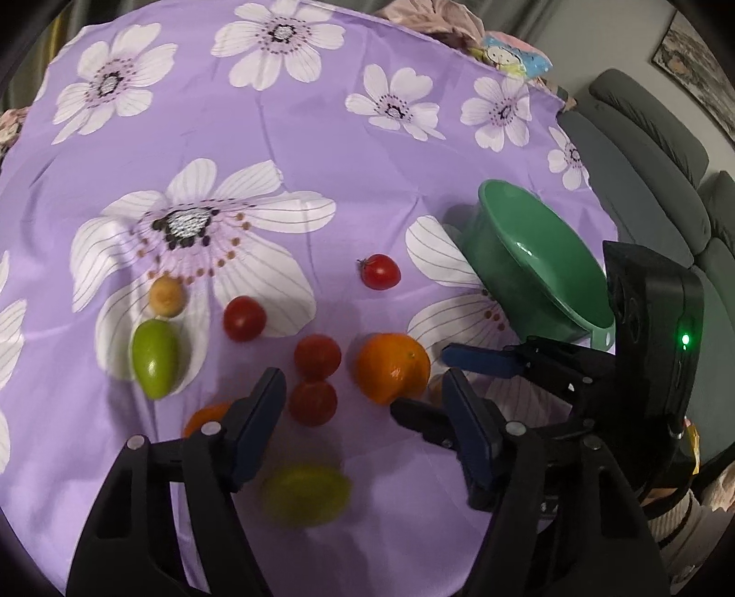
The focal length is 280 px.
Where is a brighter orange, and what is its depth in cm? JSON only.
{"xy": [391, 368], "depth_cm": 15.5}
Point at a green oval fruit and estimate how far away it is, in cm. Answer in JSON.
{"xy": [154, 339], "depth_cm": 12.0}
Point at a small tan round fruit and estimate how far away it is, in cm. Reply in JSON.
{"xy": [166, 297], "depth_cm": 14.6}
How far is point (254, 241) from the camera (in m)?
0.198
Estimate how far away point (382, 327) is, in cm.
21.2
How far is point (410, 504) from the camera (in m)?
0.139
